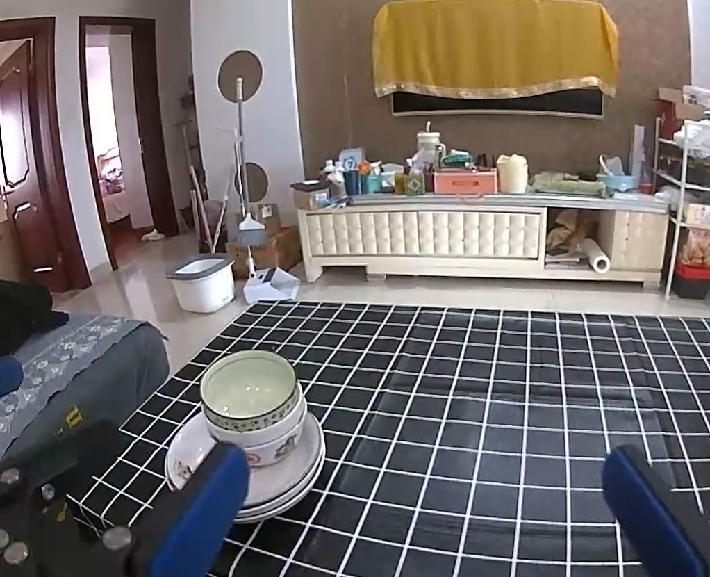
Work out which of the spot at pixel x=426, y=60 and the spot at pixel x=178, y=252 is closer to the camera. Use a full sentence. Of the spot at pixel x=178, y=252 and the spot at pixel x=426, y=60, the one nearer the lens is the spot at pixel x=426, y=60.
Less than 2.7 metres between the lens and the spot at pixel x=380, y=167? Yes
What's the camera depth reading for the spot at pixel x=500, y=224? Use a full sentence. Relative to the camera, the spot at pixel x=500, y=224 sits at a depth of 1.75 metres.
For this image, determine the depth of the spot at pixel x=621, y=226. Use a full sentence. The depth of the spot at pixel x=621, y=226 is 1.59 metres.
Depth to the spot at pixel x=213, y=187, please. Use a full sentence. By my estimate, the spot at pixel x=213, y=187 is 2.50 metres from the camera.
